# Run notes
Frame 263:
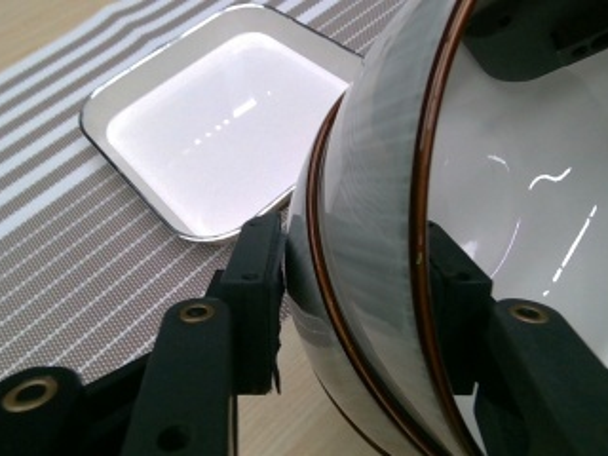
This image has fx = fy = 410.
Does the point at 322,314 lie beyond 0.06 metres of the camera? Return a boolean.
true
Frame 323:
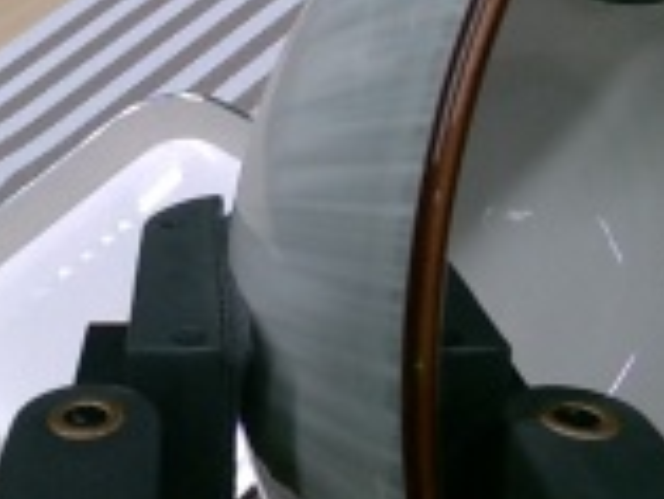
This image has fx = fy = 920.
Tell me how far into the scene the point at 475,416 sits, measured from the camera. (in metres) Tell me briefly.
Close to 0.077 metres.
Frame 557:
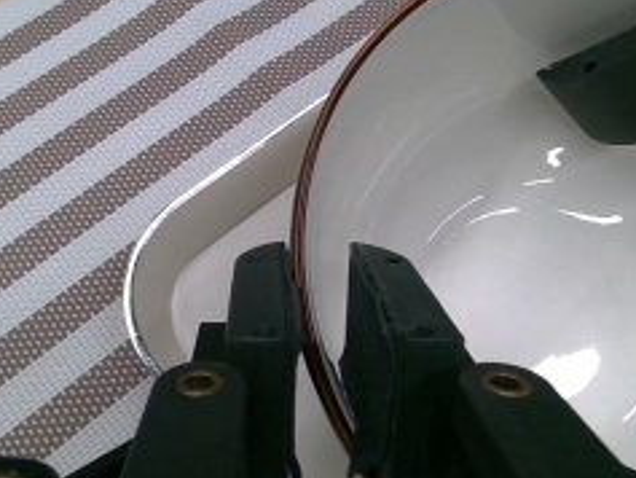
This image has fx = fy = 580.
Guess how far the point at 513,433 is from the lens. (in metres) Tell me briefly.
That's 0.061 metres.
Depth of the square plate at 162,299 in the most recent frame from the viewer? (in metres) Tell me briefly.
It's roughly 0.151 metres from the lens.
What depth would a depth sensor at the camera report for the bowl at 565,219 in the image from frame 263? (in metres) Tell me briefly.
It's about 0.155 metres away.
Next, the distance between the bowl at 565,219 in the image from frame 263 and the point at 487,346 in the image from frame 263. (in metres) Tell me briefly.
About 0.109 metres apart.
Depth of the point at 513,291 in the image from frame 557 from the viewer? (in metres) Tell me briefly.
That's 0.154 metres.
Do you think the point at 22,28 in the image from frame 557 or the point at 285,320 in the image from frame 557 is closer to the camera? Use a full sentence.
The point at 285,320 in the image from frame 557 is closest.
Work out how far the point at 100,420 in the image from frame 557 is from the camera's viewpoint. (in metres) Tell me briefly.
Roughly 0.143 metres.
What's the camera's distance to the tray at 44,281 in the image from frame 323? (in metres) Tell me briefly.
Somewhere near 0.326 metres.
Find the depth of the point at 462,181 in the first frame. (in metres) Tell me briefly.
Approximately 0.135 metres.
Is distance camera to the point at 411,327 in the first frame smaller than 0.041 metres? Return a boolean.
false
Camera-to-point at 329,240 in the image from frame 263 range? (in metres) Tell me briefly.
That's 0.077 metres.
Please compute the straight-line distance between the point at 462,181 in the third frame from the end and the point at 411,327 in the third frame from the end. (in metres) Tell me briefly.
Somewhere around 0.086 metres.
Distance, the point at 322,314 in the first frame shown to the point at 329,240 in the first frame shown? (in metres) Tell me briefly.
approx 0.014 metres
